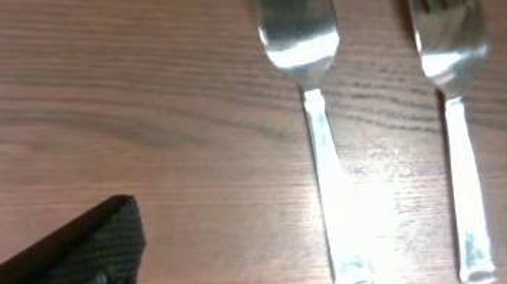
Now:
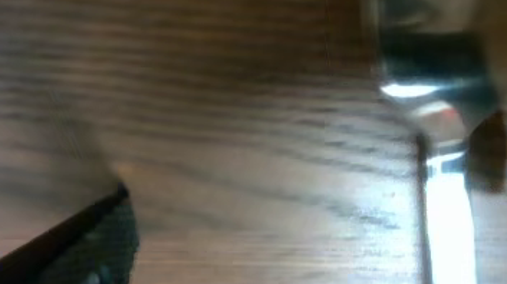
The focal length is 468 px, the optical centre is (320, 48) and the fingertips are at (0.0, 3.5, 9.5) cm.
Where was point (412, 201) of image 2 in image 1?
[301, 124]
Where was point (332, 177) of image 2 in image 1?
[257, 111]
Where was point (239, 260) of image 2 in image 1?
[211, 162]
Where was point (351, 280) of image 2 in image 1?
[275, 172]
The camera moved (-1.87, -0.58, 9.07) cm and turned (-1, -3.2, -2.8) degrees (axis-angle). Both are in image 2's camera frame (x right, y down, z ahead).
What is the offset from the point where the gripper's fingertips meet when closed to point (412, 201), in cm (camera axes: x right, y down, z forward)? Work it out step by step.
Match in image 1: (301, 124)
Lens distortion: small
Without the rotation = (301, 124) rotated by (1, 3.2, 2.8) degrees = (324, 115)
Parallax in x = 324 - 412 = -88 px
Pixels from centre = 324 - 320 = 4 px
Depth = (focal length * move right - pixels from centre * move ahead) / parallax = (468 * (-1.87) - 4 * 9.07) / (-88) = (-875.16 - 36.28) / (-88) = -911.44 / (-88) = 10.4 cm
Right of the camera = (x - centre x) * depth / focal length = (412 - 320) * 10.4 / 468 = 2.0 cm
Down from the camera = (y - centre y) * depth / focal length = (201 - 48) * 10.4 / 468 = 3.4 cm
Offset = (right, down, depth) - fingertips = (2.0, 3.4, 10.4) - (0.0, 3.5, 9.5) = (2.0, -0.1, 0.9) cm
Is that point where the fingertips would close? maybe
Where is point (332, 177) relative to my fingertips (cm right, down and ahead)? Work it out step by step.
Match in image 1: (257, 111)
Lens distortion: small
Without the rotation = (257, 111) rotated by (1, 3.2, 2.8) degrees = (281, 100)
Parallax in y = 100 - 177 = -77 px
Pixels from centre = 100 - 48 = 52 px
Depth = (focal length * move down - pixels from centre * move ahead) / parallax = (468 * (-0.58) - 52 * 9.07) / (-77) = (-271.44 - 471.64) / (-77) = -743.08 / (-77) = 9.7 cm
Right of the camera = (x - centre x) * depth / focal length = (332 - 320) * 9.7 / 468 = 0.2 cm
Down from the camera = (y - centre y) * depth / focal length = (177 - 48) * 9.7 / 468 = 2.7 cm
Offset = (right, down, depth) - fingertips = (0.2, 2.7, 9.7) - (0.0, 3.5, 9.5) = (0.2, -0.8, 0.2) cm
Is that point where the fingertips would close? yes
